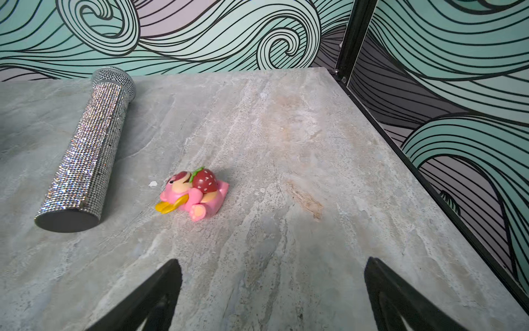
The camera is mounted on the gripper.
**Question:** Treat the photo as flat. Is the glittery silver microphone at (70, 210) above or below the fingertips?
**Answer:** The glittery silver microphone at (70, 210) appears above the fingertips in the photo.

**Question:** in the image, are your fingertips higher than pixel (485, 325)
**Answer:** Yes.

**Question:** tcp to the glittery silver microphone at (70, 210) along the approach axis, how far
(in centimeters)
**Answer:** Close to 6.0 cm.

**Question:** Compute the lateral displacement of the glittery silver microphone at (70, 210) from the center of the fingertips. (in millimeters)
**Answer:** From here, 167 mm left.

